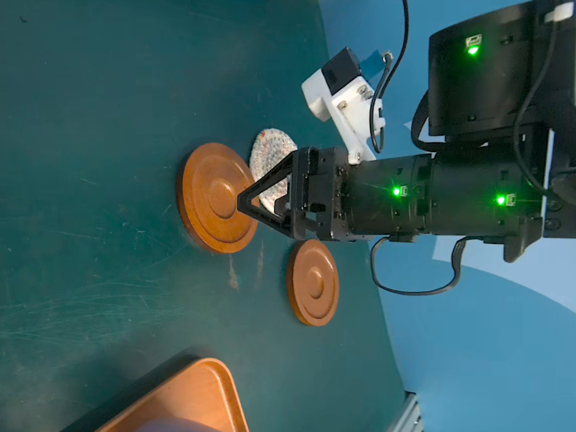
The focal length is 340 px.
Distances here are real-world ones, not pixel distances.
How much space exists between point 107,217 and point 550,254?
577 millimetres

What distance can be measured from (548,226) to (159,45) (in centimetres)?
32.8

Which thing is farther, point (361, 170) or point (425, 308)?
point (425, 308)

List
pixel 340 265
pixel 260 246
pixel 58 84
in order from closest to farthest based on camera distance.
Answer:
pixel 58 84, pixel 260 246, pixel 340 265

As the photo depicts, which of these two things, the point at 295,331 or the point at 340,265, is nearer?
the point at 295,331

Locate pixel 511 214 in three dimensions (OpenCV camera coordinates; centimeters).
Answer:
(12.5, 0.1, 23.6)

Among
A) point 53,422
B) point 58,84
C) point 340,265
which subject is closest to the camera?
point 53,422

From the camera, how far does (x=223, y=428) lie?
31.2 cm

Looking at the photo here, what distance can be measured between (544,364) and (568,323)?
0.068 metres

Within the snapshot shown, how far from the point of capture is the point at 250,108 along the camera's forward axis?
42.6 centimetres

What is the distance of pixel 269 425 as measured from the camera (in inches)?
14.54

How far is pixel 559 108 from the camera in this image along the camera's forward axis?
22.4 centimetres

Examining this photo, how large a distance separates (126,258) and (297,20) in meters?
0.432

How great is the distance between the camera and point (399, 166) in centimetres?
27.2

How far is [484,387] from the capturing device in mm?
619

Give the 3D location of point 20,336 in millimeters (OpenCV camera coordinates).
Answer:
(-180, 75, 189)

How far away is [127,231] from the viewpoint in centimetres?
26.6

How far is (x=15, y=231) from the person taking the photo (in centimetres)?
19.8

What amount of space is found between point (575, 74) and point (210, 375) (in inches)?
12.33

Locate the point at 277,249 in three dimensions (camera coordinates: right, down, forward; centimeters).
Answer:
(-1.7, 4.1, 42.9)

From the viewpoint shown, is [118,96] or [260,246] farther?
[260,246]

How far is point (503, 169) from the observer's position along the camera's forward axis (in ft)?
0.778

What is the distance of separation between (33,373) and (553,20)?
1.157ft
